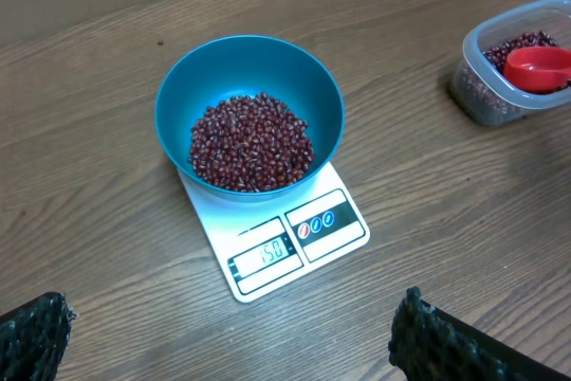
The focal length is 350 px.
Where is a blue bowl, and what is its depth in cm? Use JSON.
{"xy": [242, 65], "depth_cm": 35.7}
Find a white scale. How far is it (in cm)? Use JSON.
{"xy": [278, 237], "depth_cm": 34.4}
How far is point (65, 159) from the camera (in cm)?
40.1
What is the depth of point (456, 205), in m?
0.38
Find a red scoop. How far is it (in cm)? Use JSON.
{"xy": [538, 65], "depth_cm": 40.0}
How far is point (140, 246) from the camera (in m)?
0.36
